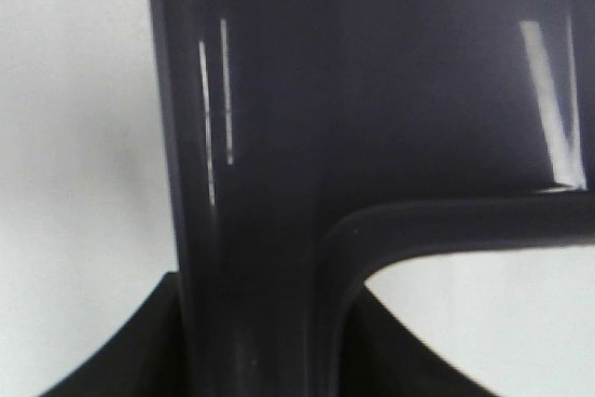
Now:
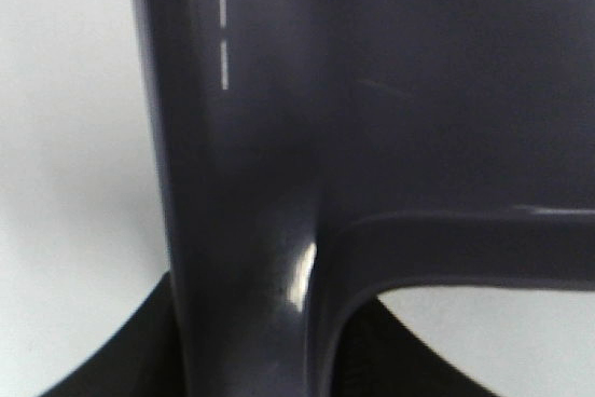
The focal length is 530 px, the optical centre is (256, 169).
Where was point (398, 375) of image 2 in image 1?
on the gripper
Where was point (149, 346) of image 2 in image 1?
on the gripper
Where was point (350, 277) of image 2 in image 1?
on the gripper
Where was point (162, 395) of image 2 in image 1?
on the gripper
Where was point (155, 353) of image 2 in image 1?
on the gripper
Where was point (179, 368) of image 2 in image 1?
on the gripper
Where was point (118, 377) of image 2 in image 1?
on the gripper
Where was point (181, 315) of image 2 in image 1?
on the gripper
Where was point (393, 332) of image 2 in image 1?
on the gripper
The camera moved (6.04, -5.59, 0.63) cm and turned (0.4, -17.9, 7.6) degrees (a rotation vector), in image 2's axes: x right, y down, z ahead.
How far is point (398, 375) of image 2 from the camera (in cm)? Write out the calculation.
Same point in image 1: it moves with the camera, so can't triangulate
Depth ≈ 7.7 cm
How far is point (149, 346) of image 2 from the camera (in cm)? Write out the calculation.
Same point in image 1: it moves with the camera, so can't triangulate
Depth ≈ 8.6 cm
